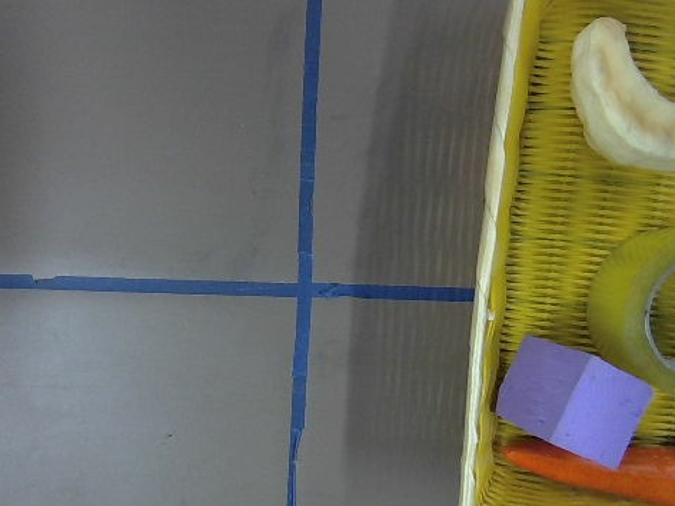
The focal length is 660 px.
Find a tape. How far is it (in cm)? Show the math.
Location: (632, 275)
Opposite edges: (663, 230), (663, 390)
Size in the image = 390 − 230 = 160 px
Real size ≈ 10.5 cm
Depth = focal length × real size / size in the image = 660 × 10.5 / 160 = 43.3 cm
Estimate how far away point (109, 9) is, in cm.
44.7
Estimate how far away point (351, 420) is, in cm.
49.5
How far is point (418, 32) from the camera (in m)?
0.452
